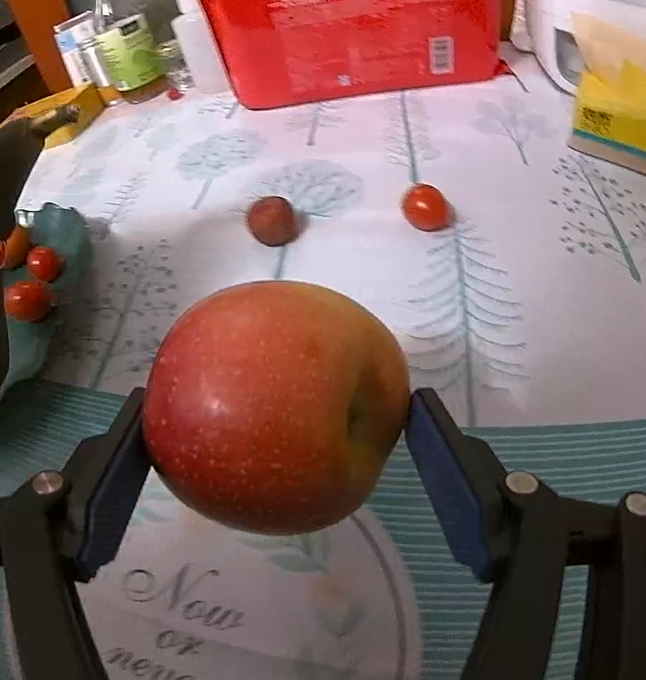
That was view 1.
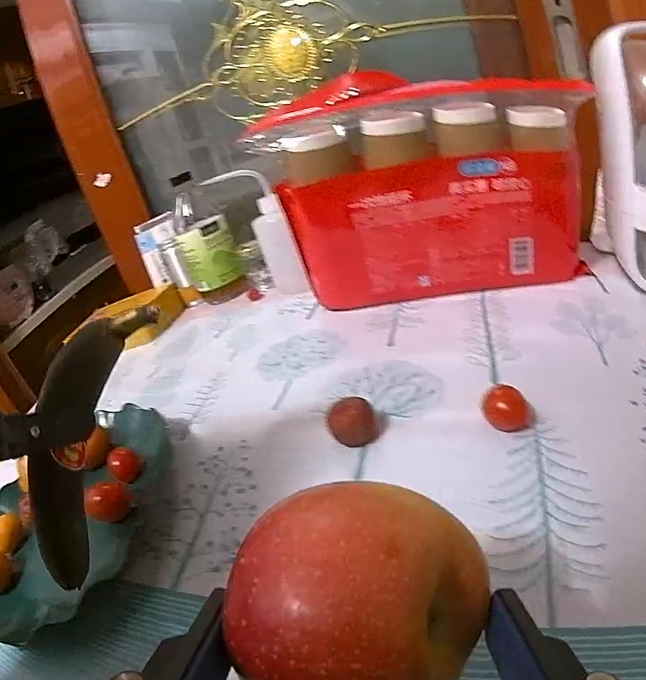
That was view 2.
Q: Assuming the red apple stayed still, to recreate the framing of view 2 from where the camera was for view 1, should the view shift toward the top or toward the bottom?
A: toward the top
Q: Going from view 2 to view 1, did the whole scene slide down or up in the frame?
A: up
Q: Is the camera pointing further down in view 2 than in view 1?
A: no
